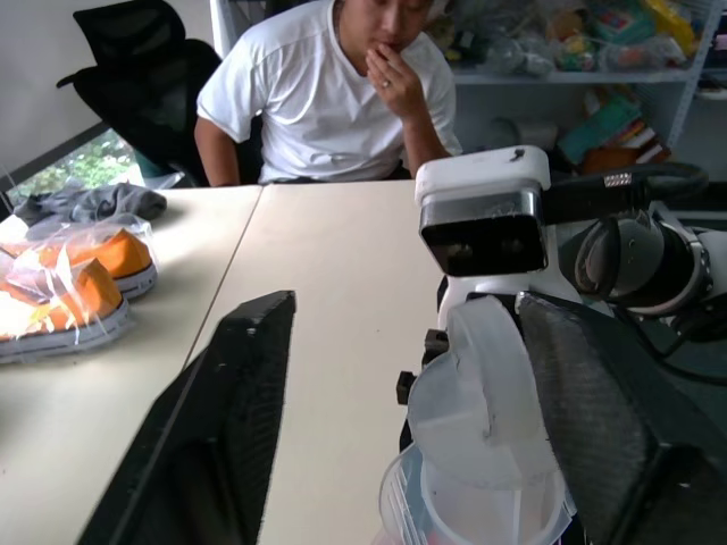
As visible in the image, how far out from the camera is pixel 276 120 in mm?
974

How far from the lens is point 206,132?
3.267 ft

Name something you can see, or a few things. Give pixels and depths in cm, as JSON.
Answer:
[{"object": "white-shirted person", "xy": [337, 91], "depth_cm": 92.1}]

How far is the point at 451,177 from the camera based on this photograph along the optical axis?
15.5 centimetres

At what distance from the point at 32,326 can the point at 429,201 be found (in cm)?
41.6

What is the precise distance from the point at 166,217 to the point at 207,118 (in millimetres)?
426

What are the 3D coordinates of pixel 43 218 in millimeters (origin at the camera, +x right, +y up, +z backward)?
(-434, 77, -606)

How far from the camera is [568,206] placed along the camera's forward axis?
0.150 meters

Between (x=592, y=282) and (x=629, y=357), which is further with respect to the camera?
(x=592, y=282)

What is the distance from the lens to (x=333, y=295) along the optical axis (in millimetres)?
492

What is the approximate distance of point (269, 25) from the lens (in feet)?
2.881

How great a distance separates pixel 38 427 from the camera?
361 millimetres

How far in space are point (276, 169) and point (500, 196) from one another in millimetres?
1001

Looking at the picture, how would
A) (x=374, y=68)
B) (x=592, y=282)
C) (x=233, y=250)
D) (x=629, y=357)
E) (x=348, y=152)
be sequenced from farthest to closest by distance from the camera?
(x=348, y=152), (x=374, y=68), (x=233, y=250), (x=592, y=282), (x=629, y=357)

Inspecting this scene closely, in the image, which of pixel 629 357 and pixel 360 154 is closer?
pixel 629 357

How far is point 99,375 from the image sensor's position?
0.405 m

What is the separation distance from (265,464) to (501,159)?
12.1cm

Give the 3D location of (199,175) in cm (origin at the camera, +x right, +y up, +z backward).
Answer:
(-39.0, 23.9, -107.5)
